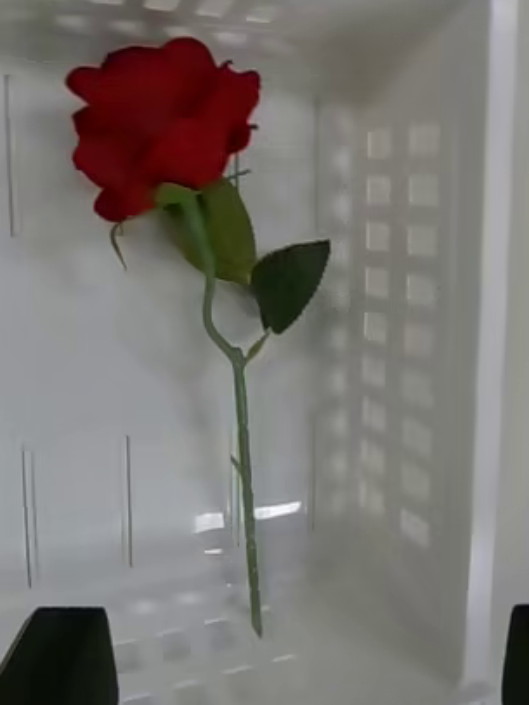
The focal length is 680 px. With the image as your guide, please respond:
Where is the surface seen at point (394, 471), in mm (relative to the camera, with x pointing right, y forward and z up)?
(71, 379, -64)

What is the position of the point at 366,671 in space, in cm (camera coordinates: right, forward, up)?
(5.2, 35.6, -15.9)

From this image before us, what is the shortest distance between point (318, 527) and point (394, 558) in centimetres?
5.1

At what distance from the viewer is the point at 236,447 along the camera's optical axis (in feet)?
1.27

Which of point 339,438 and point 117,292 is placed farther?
point 339,438

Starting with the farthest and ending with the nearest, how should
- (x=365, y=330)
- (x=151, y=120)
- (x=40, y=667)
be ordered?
(x=365, y=330)
(x=151, y=120)
(x=40, y=667)

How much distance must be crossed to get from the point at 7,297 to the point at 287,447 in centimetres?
17.3

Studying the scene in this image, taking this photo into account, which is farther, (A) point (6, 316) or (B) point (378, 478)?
(B) point (378, 478)

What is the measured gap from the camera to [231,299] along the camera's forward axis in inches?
14.51

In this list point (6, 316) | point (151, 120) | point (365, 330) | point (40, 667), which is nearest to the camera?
point (40, 667)

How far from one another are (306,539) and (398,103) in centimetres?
25.5

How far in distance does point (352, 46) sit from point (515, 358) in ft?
0.76

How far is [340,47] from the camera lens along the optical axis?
0.35 metres

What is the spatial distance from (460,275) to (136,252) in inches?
6.27

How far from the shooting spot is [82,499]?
362 millimetres

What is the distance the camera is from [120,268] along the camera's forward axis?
13.46 inches

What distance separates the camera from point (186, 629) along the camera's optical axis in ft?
1.27

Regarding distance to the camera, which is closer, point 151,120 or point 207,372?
point 151,120

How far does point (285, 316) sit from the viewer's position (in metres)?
0.33

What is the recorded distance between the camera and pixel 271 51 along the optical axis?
0.35m

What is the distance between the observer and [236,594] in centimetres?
40.2

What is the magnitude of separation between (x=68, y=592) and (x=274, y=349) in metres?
0.17

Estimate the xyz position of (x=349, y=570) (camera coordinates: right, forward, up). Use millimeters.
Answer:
(51, 415, -128)
